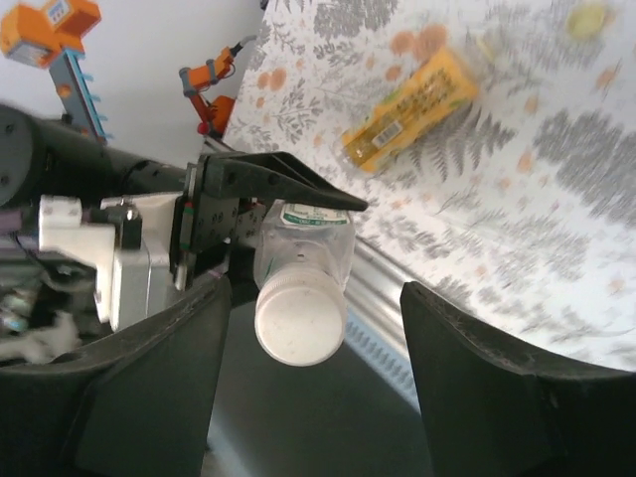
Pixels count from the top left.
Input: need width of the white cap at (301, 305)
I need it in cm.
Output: I'd estimate 4.1 cm.
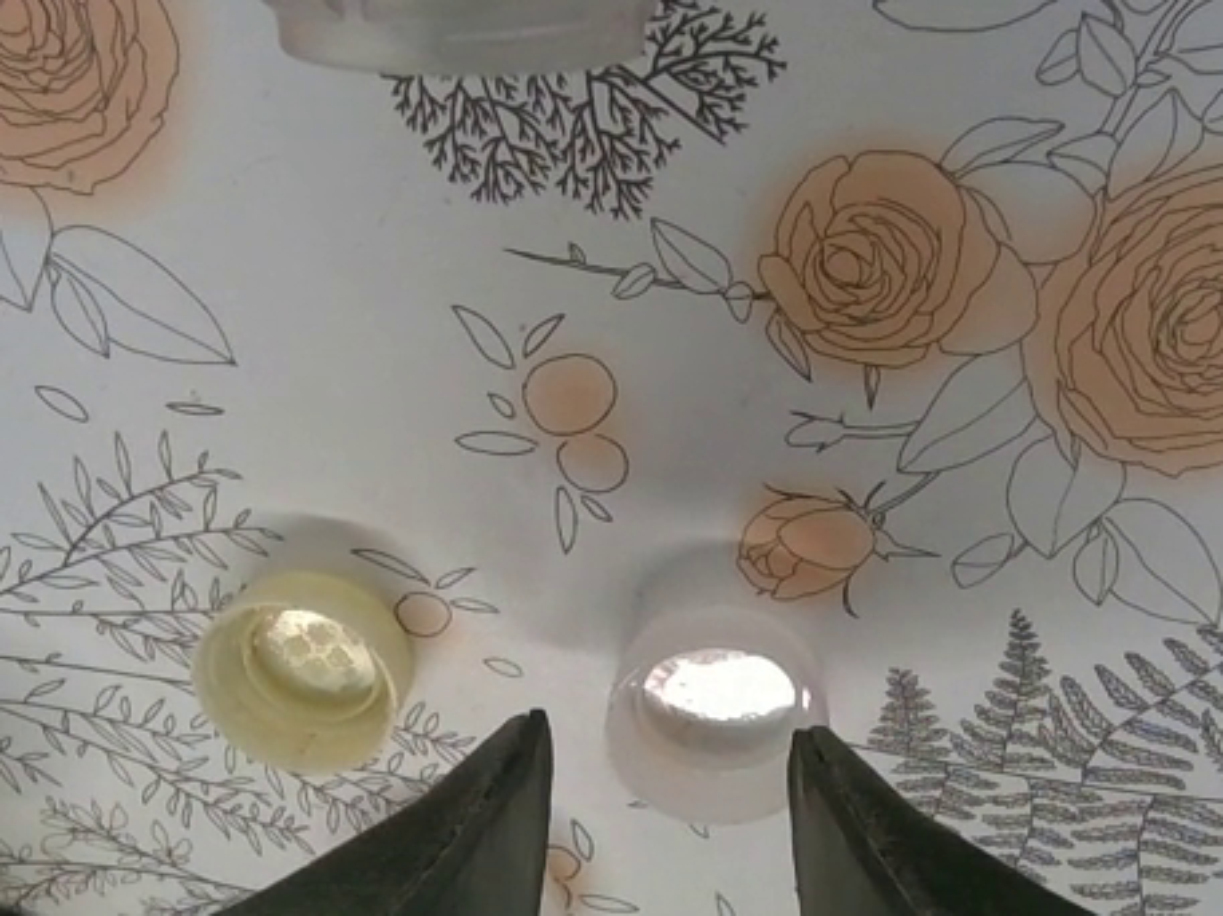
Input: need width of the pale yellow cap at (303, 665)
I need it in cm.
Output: I'd estimate 3.0 cm.
